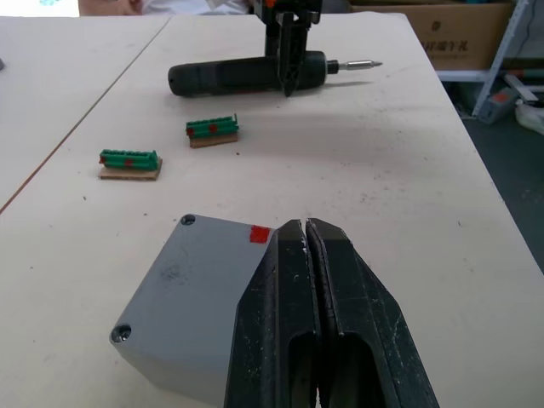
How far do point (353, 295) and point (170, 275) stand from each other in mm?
106

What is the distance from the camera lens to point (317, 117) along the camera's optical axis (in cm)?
33.8

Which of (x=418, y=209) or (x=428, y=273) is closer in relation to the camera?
(x=428, y=273)

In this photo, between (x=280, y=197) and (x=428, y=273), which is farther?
(x=280, y=197)

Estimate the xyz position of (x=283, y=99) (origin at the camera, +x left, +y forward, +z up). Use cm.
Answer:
(-1.2, 36.6, 11.4)

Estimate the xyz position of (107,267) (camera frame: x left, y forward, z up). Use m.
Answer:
(0.108, 0.219, -0.041)

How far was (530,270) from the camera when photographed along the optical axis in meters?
0.21

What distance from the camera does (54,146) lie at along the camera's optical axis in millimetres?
315

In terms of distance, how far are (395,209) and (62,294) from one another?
231mm

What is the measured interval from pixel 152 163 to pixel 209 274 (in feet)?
0.53

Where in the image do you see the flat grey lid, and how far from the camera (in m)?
(199,275), 0.149 m

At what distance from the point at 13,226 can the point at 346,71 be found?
37.2 centimetres

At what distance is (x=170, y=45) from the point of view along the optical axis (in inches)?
19.16

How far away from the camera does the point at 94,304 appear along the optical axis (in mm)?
200

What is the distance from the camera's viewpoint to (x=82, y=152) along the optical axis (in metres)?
0.31

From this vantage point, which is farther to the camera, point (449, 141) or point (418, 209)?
point (449, 141)

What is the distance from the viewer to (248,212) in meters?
0.25

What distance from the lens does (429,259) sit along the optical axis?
0.22 metres
